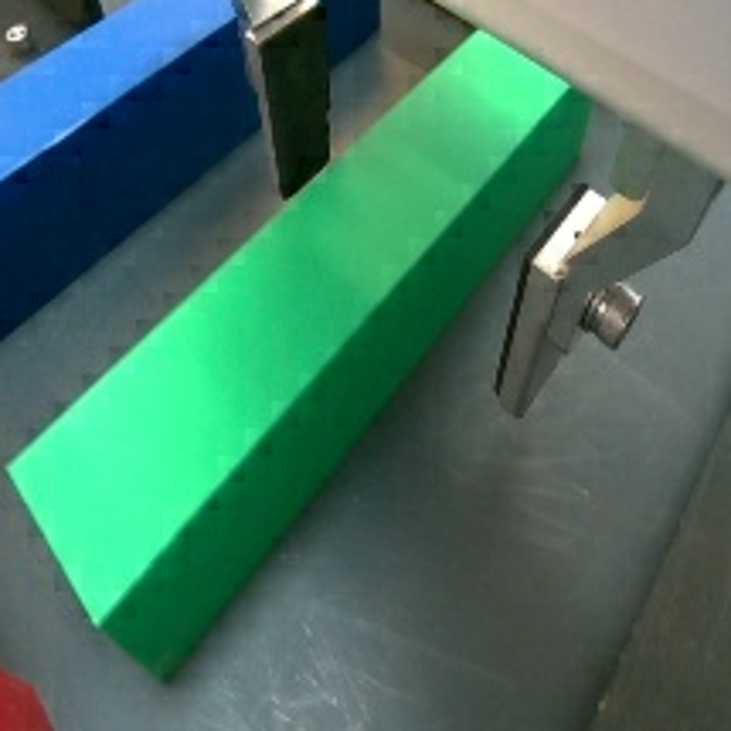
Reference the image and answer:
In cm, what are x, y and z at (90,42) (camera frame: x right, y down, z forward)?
(-9.7, -8.5, 18.7)

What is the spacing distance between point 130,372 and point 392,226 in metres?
0.074

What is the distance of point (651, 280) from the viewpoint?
0.588 ft

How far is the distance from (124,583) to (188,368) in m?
0.046

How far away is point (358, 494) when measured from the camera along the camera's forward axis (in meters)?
0.147

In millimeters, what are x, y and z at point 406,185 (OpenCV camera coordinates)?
(11, -38, 149)

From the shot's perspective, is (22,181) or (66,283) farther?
(66,283)

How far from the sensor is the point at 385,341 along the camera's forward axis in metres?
0.141

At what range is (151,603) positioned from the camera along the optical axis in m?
0.108

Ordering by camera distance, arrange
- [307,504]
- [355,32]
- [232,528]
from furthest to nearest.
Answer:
[355,32], [307,504], [232,528]

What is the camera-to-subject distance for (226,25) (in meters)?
0.190

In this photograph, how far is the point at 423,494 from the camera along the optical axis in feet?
0.482

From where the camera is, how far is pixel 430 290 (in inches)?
5.87

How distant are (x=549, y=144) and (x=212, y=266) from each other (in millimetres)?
118

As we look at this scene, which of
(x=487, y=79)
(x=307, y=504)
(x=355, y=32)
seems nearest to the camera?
(x=307, y=504)

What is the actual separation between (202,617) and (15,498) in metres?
0.066

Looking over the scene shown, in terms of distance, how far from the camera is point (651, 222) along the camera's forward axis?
93mm

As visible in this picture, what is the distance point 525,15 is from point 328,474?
0.103 metres

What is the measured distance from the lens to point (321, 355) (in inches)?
4.85

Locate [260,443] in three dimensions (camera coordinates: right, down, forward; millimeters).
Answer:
(-23, 13, 115)

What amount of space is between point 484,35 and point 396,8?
3.74 inches

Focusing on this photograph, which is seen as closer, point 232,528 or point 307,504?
point 232,528

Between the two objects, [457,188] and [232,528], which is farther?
[457,188]
